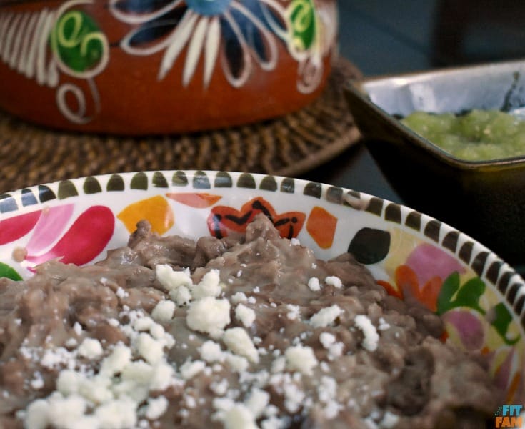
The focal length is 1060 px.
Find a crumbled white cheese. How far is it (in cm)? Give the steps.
Position in the image: (208, 315)
Opposite edges: (186, 319), (229, 312)
Size in the image = √((229 − 186)² + (319 − 312)²) = 44 px
Physical size ≈ 1.3 cm
Distance = focal length × physical size ÷ size in the image = 1060 × 1.3 ÷ 44 = 31.3 cm
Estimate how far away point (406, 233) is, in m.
0.34
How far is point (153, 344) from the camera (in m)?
0.30
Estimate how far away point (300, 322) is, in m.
0.32
